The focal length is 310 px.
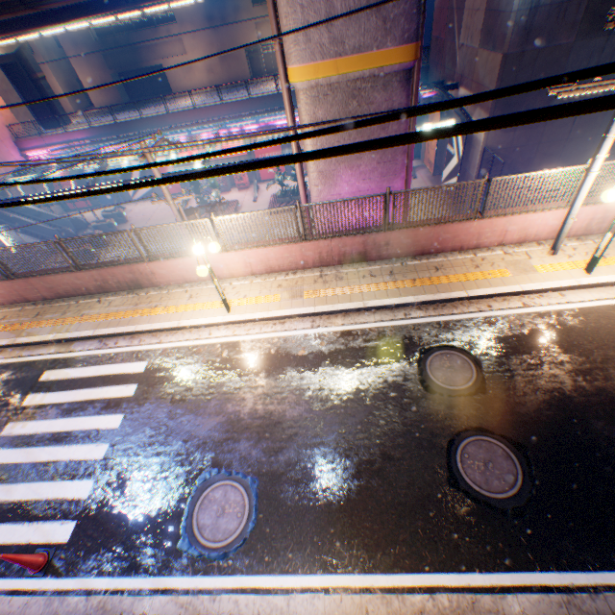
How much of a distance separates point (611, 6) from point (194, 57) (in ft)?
143

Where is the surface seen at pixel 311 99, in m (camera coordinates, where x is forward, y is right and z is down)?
(8.19, 0.12, -5.54)

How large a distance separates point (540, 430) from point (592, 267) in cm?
496

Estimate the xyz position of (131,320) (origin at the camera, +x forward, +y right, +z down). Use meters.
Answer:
(9.65, -5.53, 0.41)

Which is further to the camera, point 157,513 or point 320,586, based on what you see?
point 157,513

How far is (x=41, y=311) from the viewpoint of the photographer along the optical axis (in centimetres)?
1070

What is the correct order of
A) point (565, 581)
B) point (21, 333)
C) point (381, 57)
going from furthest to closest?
point (21, 333) > point (381, 57) > point (565, 581)

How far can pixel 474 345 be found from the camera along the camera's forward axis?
739cm

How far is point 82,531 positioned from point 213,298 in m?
6.17

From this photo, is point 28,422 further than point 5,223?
No

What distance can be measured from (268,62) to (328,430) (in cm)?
5161

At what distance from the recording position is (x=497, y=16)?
14.9 metres

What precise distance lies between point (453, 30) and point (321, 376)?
24740 millimetres

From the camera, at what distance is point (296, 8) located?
22.7 ft

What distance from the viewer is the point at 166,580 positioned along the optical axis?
16.7ft

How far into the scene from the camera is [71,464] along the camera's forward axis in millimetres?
6785

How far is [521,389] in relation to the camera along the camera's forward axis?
21.2 feet

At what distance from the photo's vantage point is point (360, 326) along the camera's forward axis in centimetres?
834

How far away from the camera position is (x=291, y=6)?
692 cm

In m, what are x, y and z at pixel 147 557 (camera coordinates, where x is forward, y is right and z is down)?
(5.36, -2.79, 4.36)

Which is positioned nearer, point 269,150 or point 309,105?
point 309,105

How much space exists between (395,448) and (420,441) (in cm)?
51

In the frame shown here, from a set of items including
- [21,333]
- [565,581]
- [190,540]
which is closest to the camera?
[565,581]
